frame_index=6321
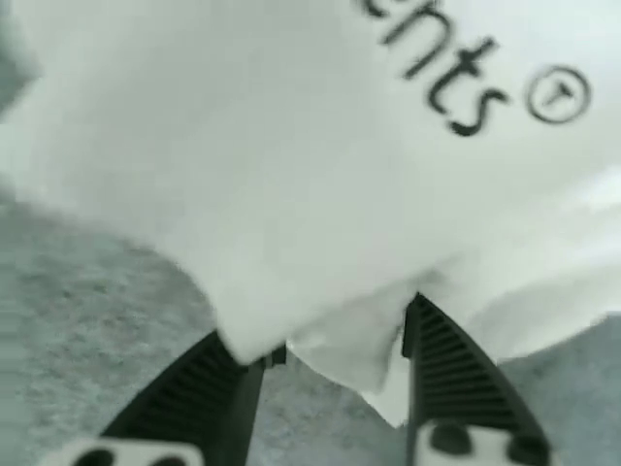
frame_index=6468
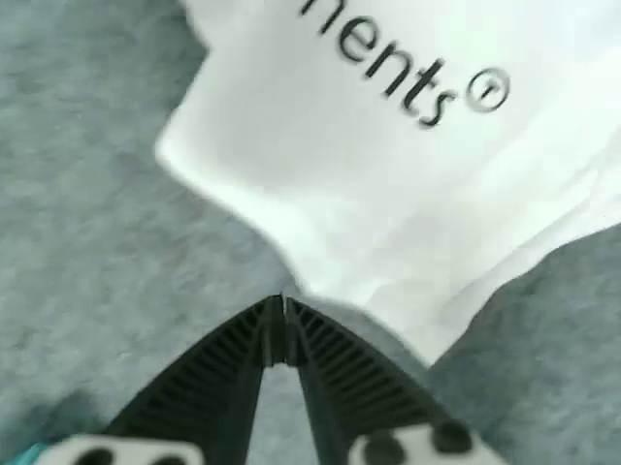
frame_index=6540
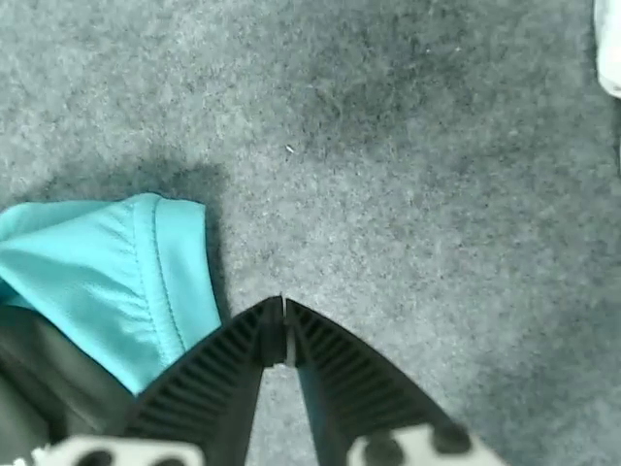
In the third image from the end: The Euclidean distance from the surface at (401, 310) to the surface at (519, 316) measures 1.5 in.
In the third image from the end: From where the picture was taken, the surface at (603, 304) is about 5.4 in away.
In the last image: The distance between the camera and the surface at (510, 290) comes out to 7.5 in.
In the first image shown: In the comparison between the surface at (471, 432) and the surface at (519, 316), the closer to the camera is the surface at (471, 432).
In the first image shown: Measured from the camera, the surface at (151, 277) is 5.2 in away.
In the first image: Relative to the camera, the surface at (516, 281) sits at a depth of 5.3 in.
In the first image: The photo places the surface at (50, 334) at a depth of 5.6 in.
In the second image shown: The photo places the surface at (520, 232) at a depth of 6.9 in.
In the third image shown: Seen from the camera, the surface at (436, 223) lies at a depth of 7.3 in.
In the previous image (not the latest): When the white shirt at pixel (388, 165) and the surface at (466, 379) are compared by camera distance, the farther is the surface at (466, 379).
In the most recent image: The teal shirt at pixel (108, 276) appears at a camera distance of 6.4 in.
